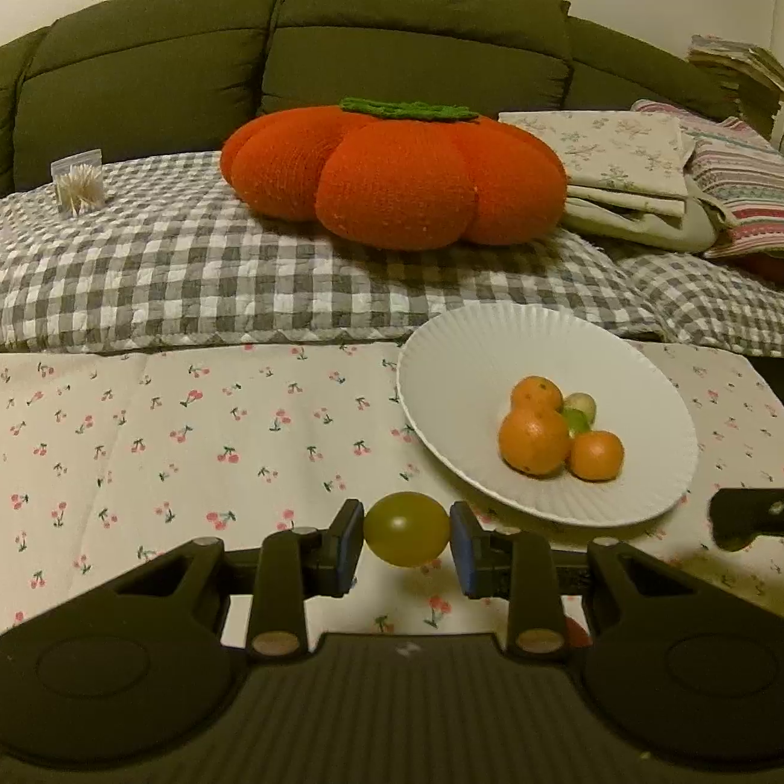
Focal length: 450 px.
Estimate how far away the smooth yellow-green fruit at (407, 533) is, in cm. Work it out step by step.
Real span: about 2.6 cm
Edges: (407, 491), (407, 567)
Span in pixels = 567 - 491 = 76 px
Distance = focal length * real span / span in pixels = 450 * 2.6 / 76 = 15.4 cm
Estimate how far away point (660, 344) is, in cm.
38.7
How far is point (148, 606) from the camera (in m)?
0.062
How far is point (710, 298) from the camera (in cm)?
44.2
